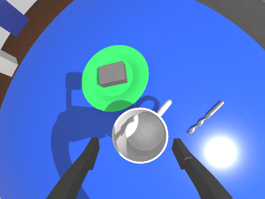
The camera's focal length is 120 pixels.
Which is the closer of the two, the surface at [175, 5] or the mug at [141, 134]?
The mug at [141, 134].
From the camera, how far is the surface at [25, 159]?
0.329 meters.
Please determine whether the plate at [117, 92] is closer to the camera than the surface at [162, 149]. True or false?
False.
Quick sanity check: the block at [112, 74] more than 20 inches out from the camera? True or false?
False.
